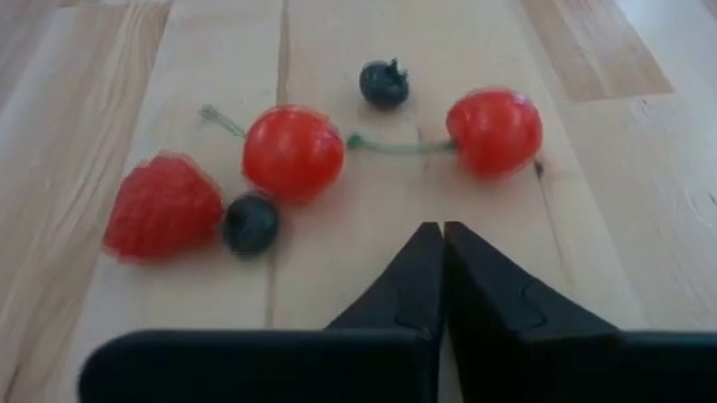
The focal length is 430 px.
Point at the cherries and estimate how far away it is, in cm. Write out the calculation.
Location: (295, 151)
Edges: (242, 155), (540, 137)
Span in the image = √((540 − 242)² + (155 − 137)²) = 299 px
Actual span ≈ 7.7 cm
Distance = focal length × actual span / span in the image = 430 × 7.7 / 299 = 11.1 cm
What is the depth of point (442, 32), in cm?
16.1
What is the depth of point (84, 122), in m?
0.14
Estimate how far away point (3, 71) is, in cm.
14.8
